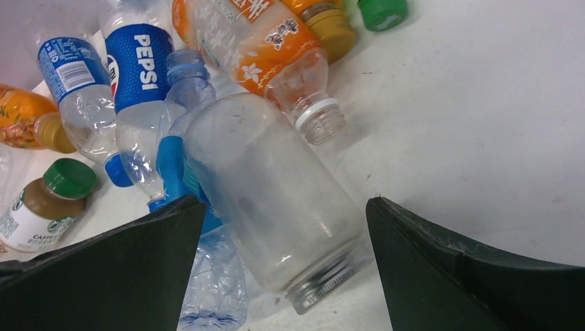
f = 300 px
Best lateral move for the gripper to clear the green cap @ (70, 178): right.
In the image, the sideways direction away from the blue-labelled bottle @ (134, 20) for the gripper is right.
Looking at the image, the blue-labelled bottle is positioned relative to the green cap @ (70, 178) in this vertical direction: up.
